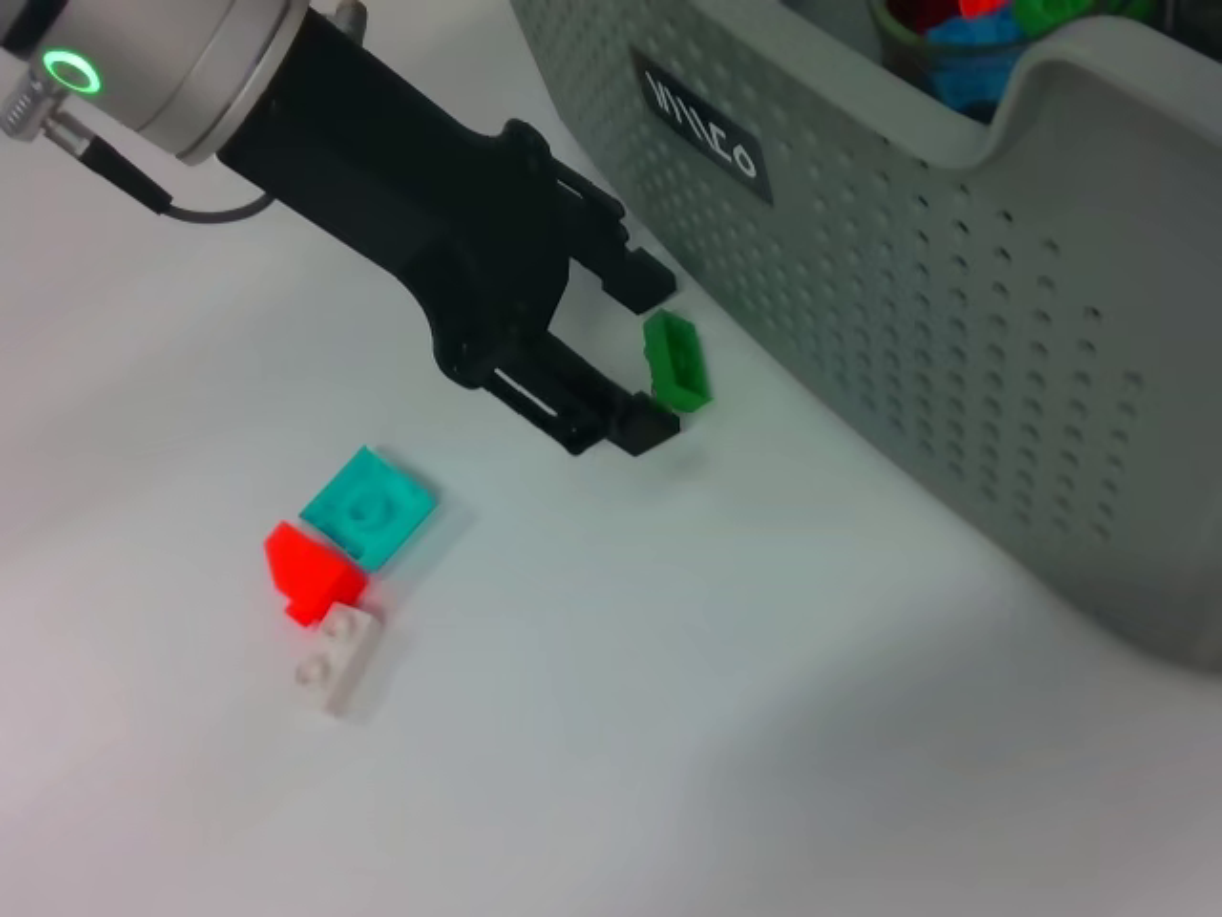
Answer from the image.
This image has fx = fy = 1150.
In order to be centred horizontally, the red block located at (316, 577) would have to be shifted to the right.
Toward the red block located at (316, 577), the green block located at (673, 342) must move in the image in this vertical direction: down.
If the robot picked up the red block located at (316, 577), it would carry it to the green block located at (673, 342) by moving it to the right in the frame.
